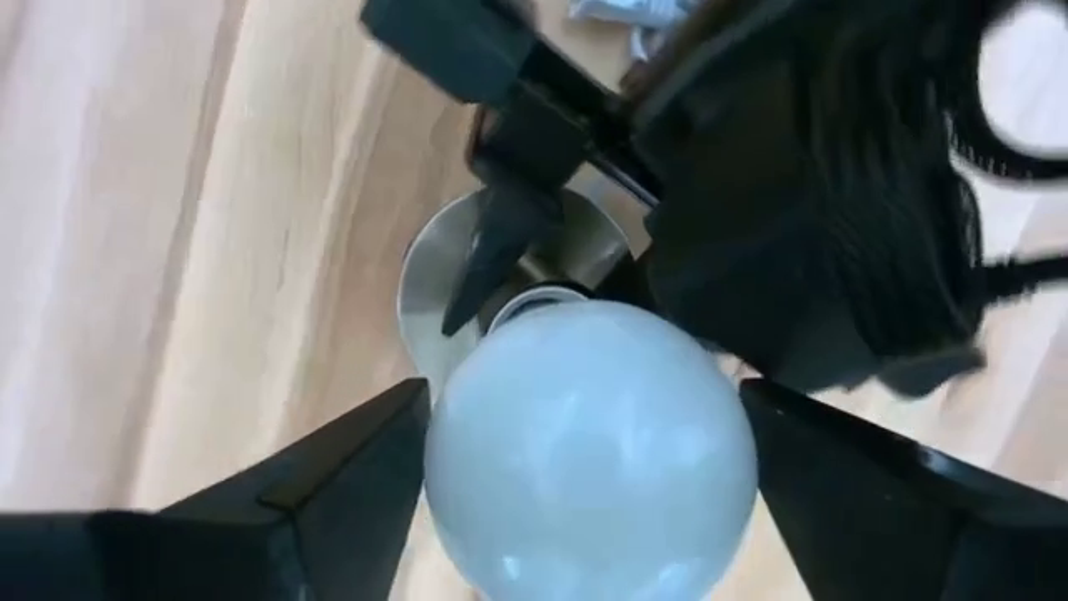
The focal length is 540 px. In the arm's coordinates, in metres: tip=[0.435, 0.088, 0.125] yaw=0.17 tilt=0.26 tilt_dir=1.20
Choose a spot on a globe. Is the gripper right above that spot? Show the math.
Globe: pixel (583, 443)
Spot straight below the gripper: (592, 396)
Offset right in the image ≈ -0.008 m
Offset up in the image ≈ 0.002 m
Image right, in the arm's axes = (cos(yaw), sin(yaw)) = (cos(0.17), sin(0.17)) = (0.986, 0.169)
Image up, in the arm's axes = (-sin(yaw), cos(yaw)) = (-0.169, 0.986)
Move = offset right × image right + offset up × image up = -0.008 × (0.986, 0.169) + 0.002 × (-0.169, 0.986) = (-0.008, 0.001) m
Goal = tip + move = (0.435, 0.088) + (-0.008, 0.001) = (0.427, 0.089) m
Distance to move = √((-0.008)² + 0.001²) = 0.008 m
Lined up (within 0.02 m)? 0.008 < 0.02, so yes
